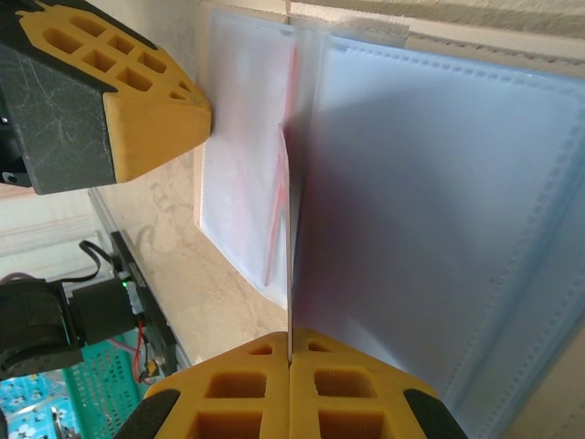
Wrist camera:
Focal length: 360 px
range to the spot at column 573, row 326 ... 6.2 centimetres
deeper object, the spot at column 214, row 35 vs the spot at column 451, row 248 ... the spot at column 214, row 35
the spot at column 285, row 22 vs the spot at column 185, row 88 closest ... the spot at column 285, row 22
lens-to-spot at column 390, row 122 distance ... 8.1 centimetres
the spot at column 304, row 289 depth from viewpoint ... 12.3 centimetres
